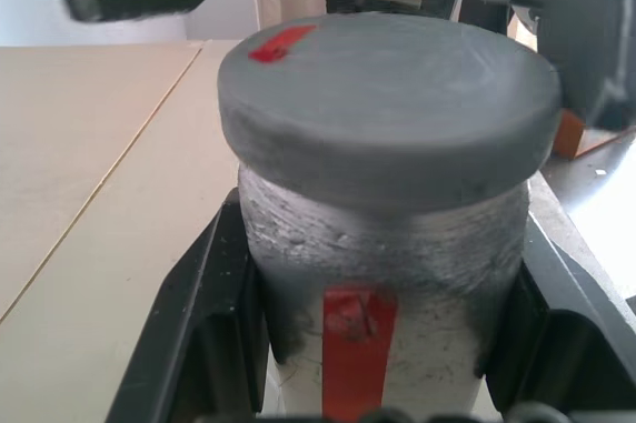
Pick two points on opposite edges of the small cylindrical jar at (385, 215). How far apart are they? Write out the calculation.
Physical size ≈ 4.0 cm
Opposite edges: (245, 220), (527, 211)
Size in the image = √((527 - 245)² + (220 - 211)²) = 282 px
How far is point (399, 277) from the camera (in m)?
0.056
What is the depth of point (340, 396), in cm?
6.9
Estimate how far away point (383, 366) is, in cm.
6.4
